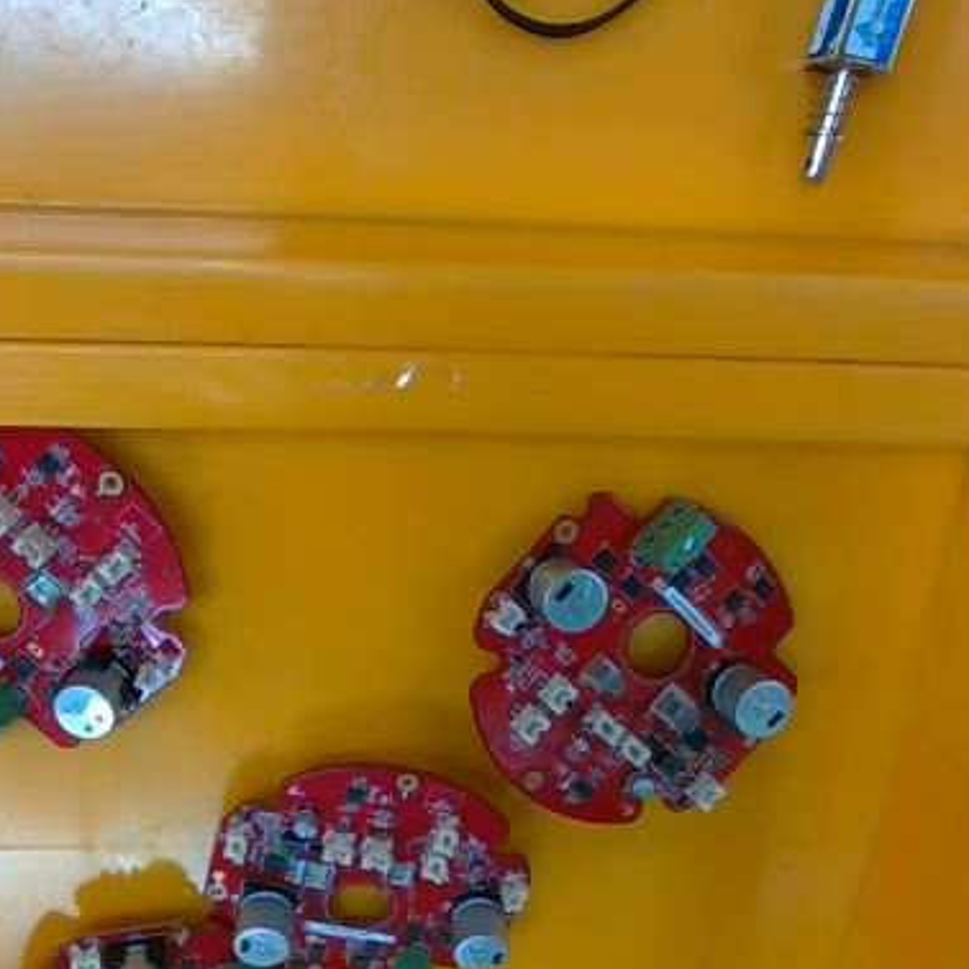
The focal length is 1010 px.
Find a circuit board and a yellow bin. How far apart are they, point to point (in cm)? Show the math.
Circuit board: at (567, 708), depth ~ 26.9 cm
Yellow bin: at (352, 285), depth ~ 17.6 cm
Offset in the image plane ~ 9.7 cm
Depth offset = 26.9 - 17.6 = 9.3 cm
Total distance = sqrt(offset in the image plane**2 + depth offset**2) = sqrt(9.7**2 + 9.3**2) = 13.4 cm
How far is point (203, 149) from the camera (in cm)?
22.4
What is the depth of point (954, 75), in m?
0.227
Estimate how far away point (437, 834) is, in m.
0.282
